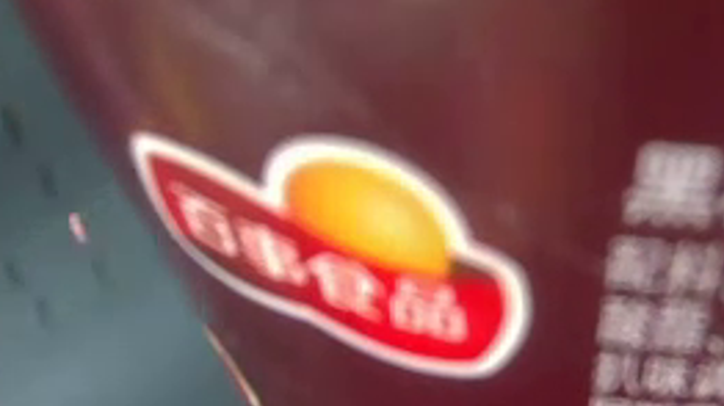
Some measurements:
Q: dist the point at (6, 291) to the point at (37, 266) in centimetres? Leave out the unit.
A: 1.3
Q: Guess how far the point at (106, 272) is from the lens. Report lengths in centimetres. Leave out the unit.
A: 35.0
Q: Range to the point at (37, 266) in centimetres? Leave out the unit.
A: 32.7
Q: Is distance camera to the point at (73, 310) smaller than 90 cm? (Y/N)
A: Y
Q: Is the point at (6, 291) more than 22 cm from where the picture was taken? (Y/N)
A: Y
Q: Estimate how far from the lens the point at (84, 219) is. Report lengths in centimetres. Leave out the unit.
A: 33.1
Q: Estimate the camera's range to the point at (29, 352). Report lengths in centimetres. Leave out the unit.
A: 34.3
